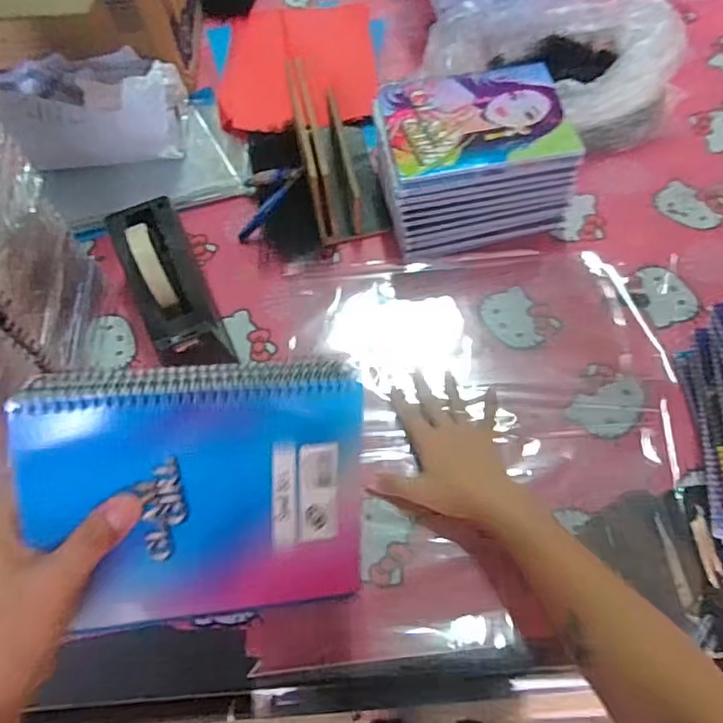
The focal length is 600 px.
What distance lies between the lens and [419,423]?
607 millimetres

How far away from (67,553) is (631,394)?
534 millimetres

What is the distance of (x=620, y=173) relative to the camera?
76.7 centimetres

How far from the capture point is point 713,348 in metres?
0.573

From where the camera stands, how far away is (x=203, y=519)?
0.361 meters

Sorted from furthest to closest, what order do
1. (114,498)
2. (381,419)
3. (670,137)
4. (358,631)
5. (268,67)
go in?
1. (268,67)
2. (670,137)
3. (381,419)
4. (358,631)
5. (114,498)

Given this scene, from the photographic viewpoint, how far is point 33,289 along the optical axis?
22.02 inches

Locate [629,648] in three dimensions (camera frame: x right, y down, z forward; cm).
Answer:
(18.6, 19.9, 41.5)

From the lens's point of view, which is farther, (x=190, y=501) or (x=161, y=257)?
(x=161, y=257)

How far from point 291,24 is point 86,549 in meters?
0.903

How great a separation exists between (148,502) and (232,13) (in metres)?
0.927

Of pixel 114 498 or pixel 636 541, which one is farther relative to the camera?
pixel 636 541

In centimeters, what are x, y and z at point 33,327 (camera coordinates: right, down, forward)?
(-30.5, -3.2, 55.4)

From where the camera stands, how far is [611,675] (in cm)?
41.0

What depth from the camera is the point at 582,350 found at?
2.133ft

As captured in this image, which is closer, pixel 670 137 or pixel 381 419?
pixel 381 419

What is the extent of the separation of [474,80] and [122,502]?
0.603 meters

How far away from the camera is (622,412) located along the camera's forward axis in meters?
0.613

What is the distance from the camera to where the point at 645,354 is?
24.67 inches

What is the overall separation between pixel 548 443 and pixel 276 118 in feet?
1.847

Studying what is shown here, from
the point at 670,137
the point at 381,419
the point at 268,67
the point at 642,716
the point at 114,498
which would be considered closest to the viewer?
the point at 114,498

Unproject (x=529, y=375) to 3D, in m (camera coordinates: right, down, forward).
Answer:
(0.182, 0.015, 0.646)

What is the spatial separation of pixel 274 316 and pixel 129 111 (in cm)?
31.7
